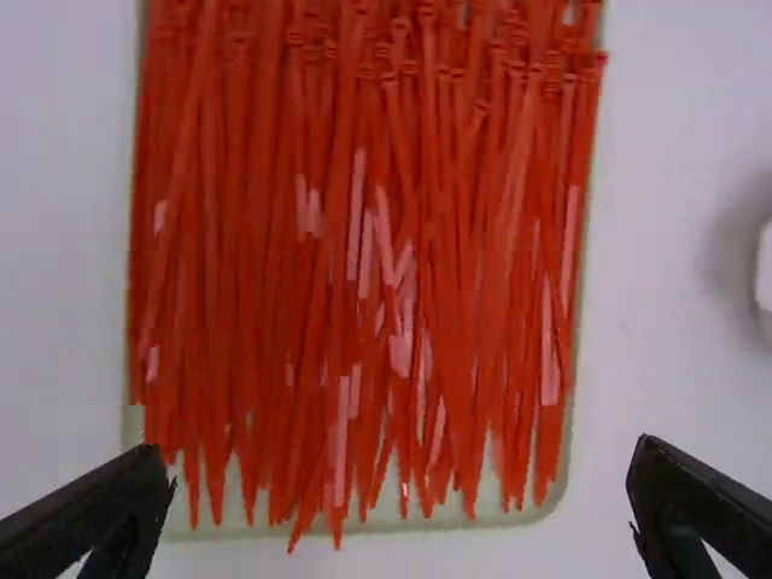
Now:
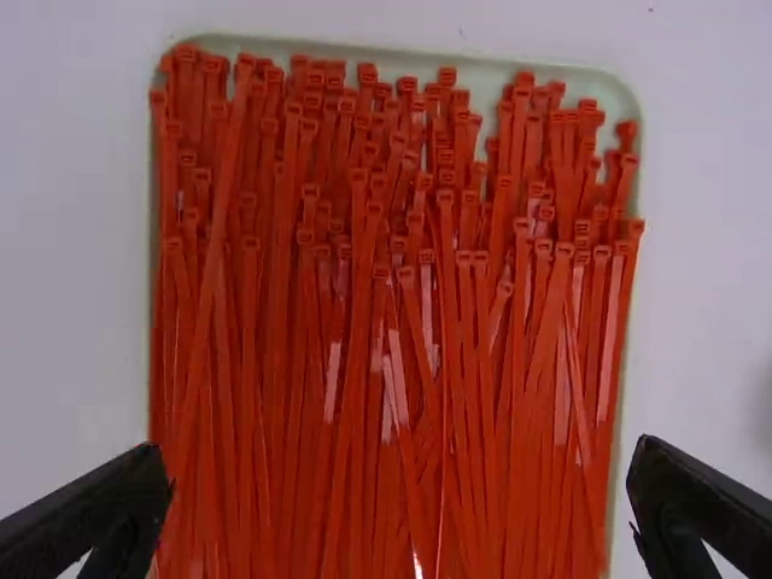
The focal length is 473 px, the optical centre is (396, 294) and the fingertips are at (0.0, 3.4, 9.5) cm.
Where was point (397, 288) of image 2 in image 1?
[380, 95]
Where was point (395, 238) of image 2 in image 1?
[379, 44]
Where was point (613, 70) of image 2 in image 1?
out of view
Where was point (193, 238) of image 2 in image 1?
[184, 26]
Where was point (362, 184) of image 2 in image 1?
out of view
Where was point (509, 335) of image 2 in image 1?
[484, 154]
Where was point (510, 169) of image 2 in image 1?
out of view
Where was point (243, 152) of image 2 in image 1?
out of view
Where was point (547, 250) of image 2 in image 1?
[520, 73]
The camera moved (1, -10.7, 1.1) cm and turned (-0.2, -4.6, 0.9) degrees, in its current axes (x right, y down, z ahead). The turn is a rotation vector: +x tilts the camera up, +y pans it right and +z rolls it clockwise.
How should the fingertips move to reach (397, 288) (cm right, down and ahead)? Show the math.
In image 1: (380, 95)
Lens distortion: small
With the camera's turn undone = (380, 95) rotated by (0.2, 4.6, -0.9) degrees = (415, 93)
Disparity in y = 93 - 288 = -195 px
Pixels from centre = 93 - 294 = -201 px
Depth = (focal length * move down - pixels from centre * move ahead) / disparity = (473 * (-10.7) - (-201) * 1.1) / (-195) = (-5061.1 - (-221.1)) / (-195) = -4840 / (-195) = 24.8 cm
Right of the camera = (x - centre x) * depth / focal length = (397 - 396) * 24.8 / 473 = 0.1 cm
Down from the camera = (y - centre y) * depth / focal length = (288 - 294) * 24.8 / 473 = -0.3 cm
Offset = (right, down, depth) - fingertips = (0.1, -0.3, 24.8) - (0.0, 3.4, 9.5) = (0.1, -3.7, 15.3) cm
Would closing now pinch that exact spot? no
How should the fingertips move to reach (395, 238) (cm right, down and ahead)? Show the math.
In image 1: (379, 44)
Lens distortion: small
With the camera's turn undone = (379, 44) rotated by (0.2, 4.6, -0.9) degrees = (413, 42)
Disparity in y = 42 - 238 = -196 px
Pixels from centre = 42 - 294 = -252 px
Depth = (focal length * move down - pixels from centre * move ahead) / disparity = (473 * (-10.7) - (-252) * 1.1) / (-196) = (-5061.1 - (-277.2)) / (-196) = -4783.9 / (-196) = 24.4 cm
Right of the camera = (x - centre x) * depth / focal length = (395 - 396) * 24.4 / 473 = -0.1 cm
Down from the camera = (y - centre y) * depth / focal length = (238 - 294) * 24.4 / 473 = -2.9 cm
Offset = (right, down, depth) - fingertips = (-0.1, -2.9, 24.4) - (0.0, 3.4, 9.5) = (-0.1, -6.3, 14.9) cm
Would closing now pinch that exact spot? no
